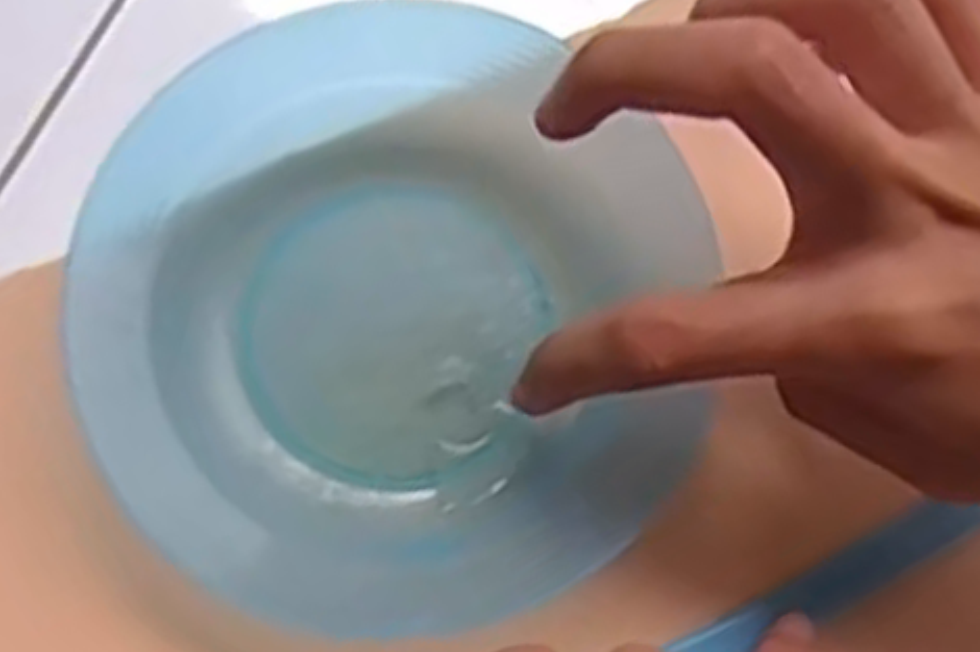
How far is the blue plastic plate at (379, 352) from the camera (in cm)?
28.8
